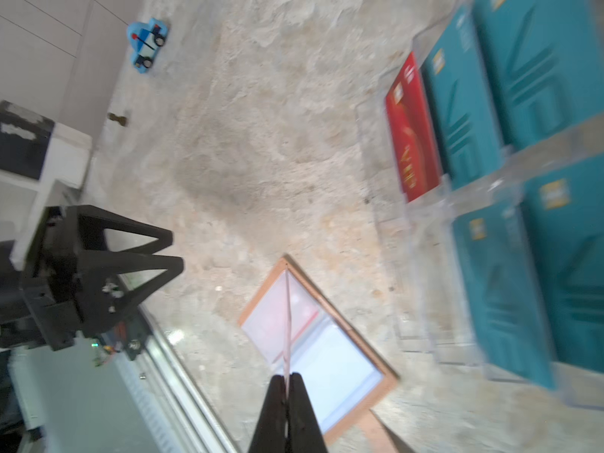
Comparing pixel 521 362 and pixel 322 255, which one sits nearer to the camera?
pixel 521 362

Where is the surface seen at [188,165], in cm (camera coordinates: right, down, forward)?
(-17.3, -8.5, 37.6)

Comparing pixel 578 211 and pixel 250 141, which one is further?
pixel 250 141

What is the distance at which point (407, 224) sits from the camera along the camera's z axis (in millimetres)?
239

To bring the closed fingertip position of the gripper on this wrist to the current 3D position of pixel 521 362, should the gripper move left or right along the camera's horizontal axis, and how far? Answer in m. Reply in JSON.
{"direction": "right", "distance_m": 0.125}

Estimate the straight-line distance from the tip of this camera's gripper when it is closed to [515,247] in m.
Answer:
0.139

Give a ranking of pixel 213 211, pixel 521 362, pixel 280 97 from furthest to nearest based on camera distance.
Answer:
1. pixel 213 211
2. pixel 280 97
3. pixel 521 362

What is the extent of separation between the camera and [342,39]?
281 millimetres

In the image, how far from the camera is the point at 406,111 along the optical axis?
199mm

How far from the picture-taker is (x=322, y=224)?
27.5 centimetres

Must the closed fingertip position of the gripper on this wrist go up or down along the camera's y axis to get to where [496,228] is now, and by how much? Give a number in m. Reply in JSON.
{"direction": "up", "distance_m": 0.055}

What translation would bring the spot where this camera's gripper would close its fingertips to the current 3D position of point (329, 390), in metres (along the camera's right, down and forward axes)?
(0.036, 0.103, 0.166)

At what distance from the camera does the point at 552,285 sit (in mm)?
130

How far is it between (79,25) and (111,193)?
288mm

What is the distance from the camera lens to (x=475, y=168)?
0.159 metres

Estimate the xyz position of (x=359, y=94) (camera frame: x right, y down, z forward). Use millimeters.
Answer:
(56, -123, 269)

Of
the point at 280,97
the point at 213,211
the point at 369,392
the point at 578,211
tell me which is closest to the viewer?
the point at 578,211

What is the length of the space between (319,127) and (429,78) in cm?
12.4

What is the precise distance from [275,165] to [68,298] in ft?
0.739

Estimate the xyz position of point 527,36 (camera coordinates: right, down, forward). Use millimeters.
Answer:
(107, -84, 137)

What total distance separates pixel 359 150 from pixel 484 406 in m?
0.229

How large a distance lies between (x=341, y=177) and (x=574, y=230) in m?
0.175

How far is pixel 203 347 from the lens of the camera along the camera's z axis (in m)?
0.338

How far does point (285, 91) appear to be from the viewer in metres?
0.308

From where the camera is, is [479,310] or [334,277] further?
[334,277]

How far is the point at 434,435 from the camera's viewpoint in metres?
0.217

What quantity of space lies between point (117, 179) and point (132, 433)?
0.425 metres
